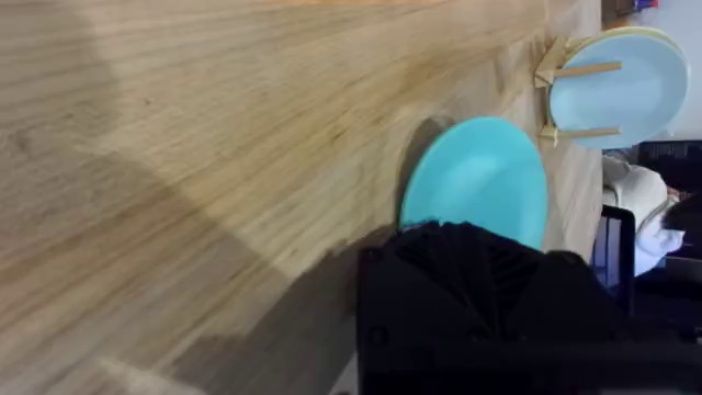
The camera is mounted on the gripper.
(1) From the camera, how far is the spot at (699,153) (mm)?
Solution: approx. 1945mm
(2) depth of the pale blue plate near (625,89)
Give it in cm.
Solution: approx. 38.6cm
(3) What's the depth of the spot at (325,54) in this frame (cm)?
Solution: approx. 15.2cm
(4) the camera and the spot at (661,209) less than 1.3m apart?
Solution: no
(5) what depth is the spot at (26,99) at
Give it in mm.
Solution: approx. 80mm
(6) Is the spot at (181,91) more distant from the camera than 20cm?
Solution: no
